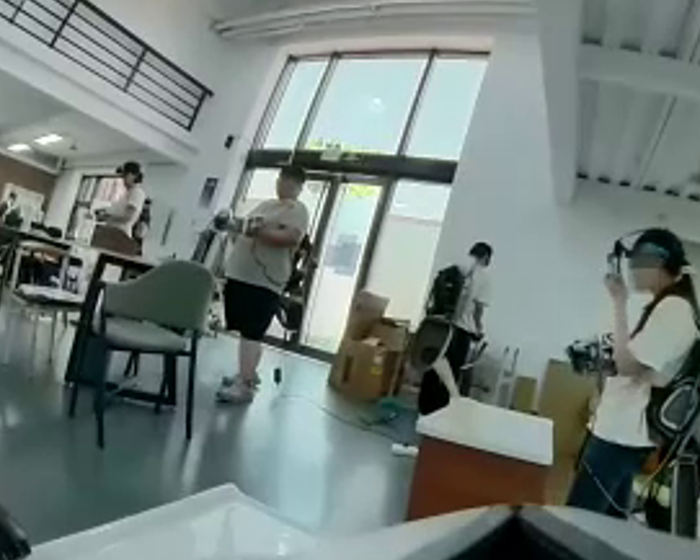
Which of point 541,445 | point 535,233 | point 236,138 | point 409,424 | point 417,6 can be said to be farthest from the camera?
point 236,138

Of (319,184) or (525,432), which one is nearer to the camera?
(525,432)

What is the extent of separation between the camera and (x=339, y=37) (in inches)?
209.29

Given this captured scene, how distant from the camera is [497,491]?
94.5cm

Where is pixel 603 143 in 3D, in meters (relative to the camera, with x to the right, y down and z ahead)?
(1.958, -1.199, 2.649)

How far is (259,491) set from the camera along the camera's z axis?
1488 mm

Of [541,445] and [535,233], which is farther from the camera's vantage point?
[535,233]

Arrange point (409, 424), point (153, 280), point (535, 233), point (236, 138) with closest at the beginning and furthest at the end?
1. point (153, 280)
2. point (409, 424)
3. point (535, 233)
4. point (236, 138)

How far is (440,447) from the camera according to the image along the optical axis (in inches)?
40.81

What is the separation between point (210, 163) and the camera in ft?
19.656

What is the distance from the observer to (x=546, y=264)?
344.8 centimetres

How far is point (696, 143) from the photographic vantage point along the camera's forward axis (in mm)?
2046

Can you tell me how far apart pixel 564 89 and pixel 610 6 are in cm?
56.0

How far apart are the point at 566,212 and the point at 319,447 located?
3.092m

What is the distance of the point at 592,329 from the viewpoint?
311.3 centimetres

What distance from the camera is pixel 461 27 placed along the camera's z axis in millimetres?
4425

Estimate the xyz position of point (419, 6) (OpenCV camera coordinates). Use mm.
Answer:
(612, -3443, 4451)

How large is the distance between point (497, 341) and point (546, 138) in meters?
2.245

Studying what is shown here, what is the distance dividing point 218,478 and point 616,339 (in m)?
1.589

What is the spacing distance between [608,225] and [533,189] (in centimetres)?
86.3

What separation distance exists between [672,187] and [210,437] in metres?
4.055

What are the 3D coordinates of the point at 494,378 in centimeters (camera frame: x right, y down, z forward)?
(120.5, 85.6, 314.2)

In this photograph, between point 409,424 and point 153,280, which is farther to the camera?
point 409,424
